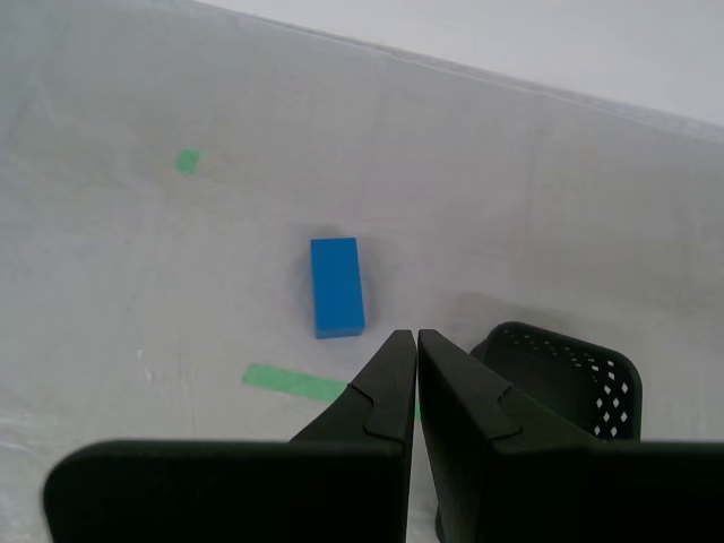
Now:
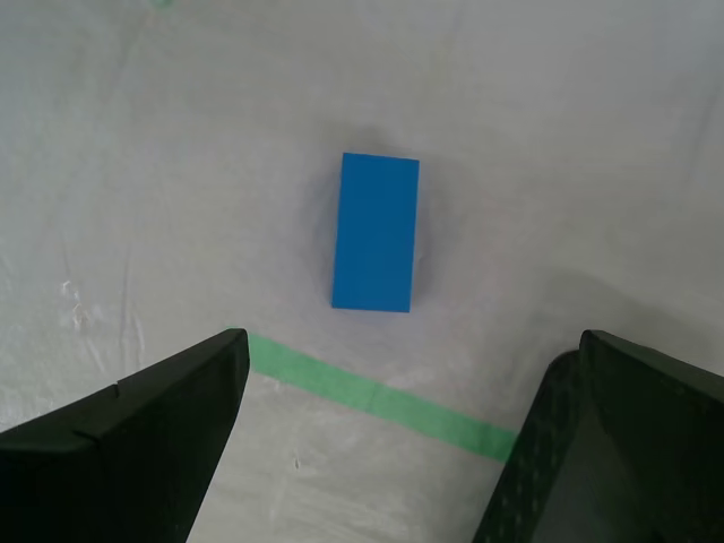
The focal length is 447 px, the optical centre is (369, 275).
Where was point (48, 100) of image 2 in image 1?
[121, 239]
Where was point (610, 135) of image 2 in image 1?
[474, 207]
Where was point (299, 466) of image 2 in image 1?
hidden
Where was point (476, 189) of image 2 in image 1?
[397, 251]
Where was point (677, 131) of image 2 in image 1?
[514, 198]
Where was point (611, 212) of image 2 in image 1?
[485, 252]
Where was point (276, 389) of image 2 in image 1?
[287, 400]
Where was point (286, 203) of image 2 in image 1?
[278, 278]
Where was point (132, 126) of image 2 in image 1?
[175, 246]
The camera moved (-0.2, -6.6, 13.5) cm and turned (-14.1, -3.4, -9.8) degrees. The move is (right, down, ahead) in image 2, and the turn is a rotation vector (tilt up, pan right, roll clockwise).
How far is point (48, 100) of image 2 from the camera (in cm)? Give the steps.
In image 1: (121, 239)
Lens distortion: small
With the camera's turn undone = (121, 239) rotated by (14.1, 3.4, 9.8) degrees = (160, 85)
Parallax in x = 160 - 48 = 112 px
Pixels from centre = 160 - 369 = -209 px
Depth = (focal length * move right - pixels from centre * move ahead) / parallax = (447 * (-0.2) - (-209) * 13.5) / 112 = (-89.4 - (-2821.5)) / 112 = 2732.1 / 112 = 24.4 cm
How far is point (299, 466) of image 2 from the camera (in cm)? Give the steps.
In image 1: hidden, so can't triangulate
Depth ≈ 25.1 cm
